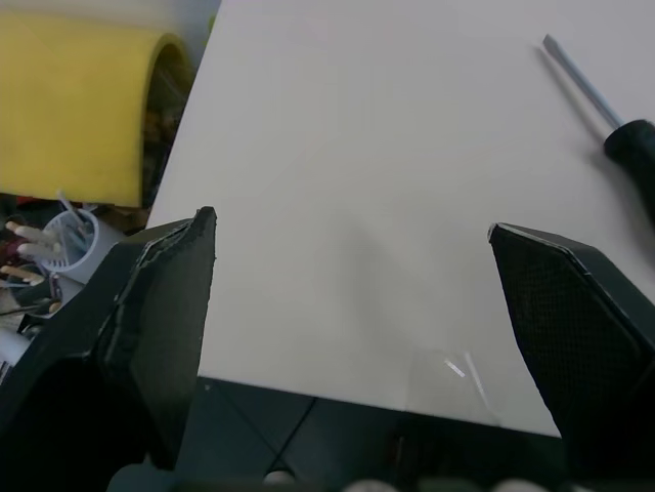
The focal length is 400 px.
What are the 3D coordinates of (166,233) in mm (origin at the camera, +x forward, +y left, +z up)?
(79, 32, 2)

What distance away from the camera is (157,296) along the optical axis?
0.203 feet

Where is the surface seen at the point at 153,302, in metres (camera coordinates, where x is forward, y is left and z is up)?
(0.061, 0.027, -0.009)

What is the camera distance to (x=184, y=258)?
0.074m

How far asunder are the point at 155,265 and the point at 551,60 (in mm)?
245

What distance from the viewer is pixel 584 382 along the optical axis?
6.5cm

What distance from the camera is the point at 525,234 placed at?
0.278ft

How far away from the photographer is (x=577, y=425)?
67 mm

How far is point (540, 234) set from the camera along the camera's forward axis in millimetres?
85

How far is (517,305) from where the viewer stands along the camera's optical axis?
88mm

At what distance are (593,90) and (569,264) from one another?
0.178 m

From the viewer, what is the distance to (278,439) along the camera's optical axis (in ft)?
2.662

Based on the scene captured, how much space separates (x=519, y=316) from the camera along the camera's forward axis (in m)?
0.087

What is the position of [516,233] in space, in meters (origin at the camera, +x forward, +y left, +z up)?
(0.088, -0.042, 0.003)
